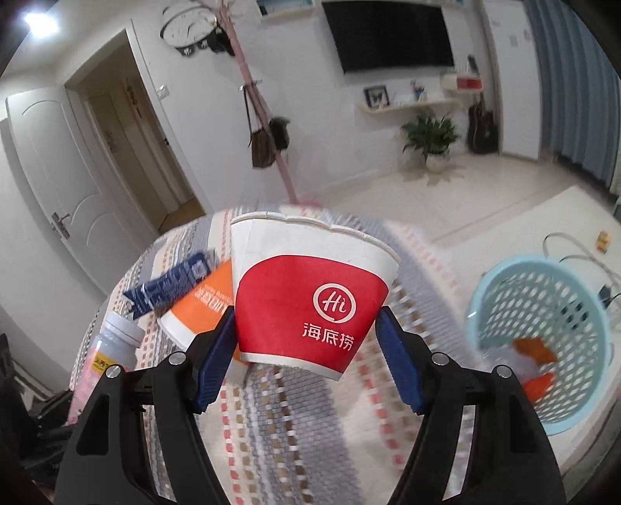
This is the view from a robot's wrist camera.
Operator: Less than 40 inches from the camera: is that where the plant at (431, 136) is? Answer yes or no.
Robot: No.
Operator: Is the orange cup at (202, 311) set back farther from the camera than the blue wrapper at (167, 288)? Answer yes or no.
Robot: No.
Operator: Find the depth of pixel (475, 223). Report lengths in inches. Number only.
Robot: 46.9
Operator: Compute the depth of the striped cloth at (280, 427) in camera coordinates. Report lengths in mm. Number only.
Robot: 146
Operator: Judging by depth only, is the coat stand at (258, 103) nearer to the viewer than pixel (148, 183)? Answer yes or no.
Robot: Yes.
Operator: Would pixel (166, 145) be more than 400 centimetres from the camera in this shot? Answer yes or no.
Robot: No.
